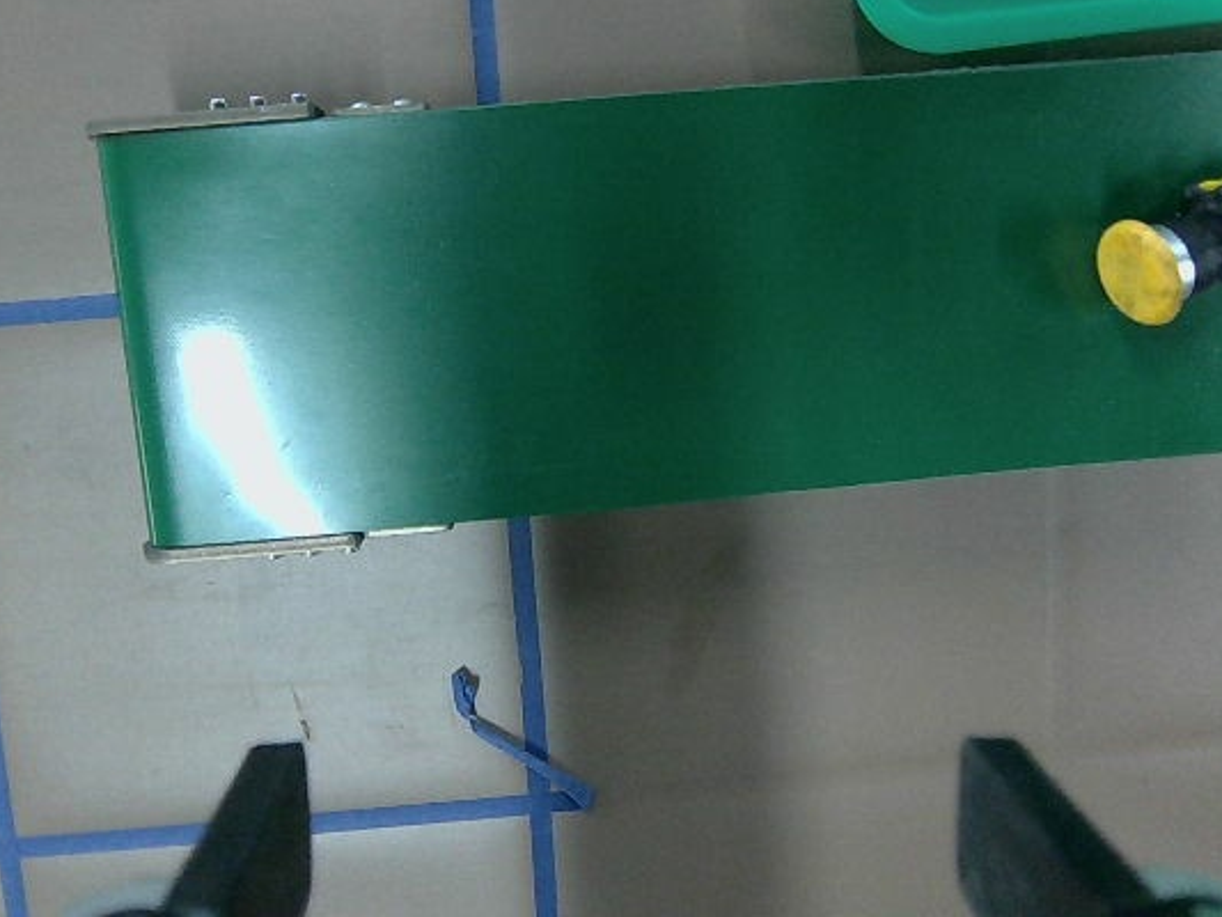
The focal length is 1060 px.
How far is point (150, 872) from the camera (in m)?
0.48
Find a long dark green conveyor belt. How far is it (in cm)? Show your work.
Pixel: (691, 296)
Endpoints: (124, 338), (1094, 274)
Size in the image = sqrt((1094 - 124)^2 + (338 - 274)^2) = 972 px
True size ≈ 35.3 cm
Distance = focal length * true size / size in the image = 1060 * 35.3 / 972 = 38.5 cm
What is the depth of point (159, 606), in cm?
46.3
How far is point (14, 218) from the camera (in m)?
0.44
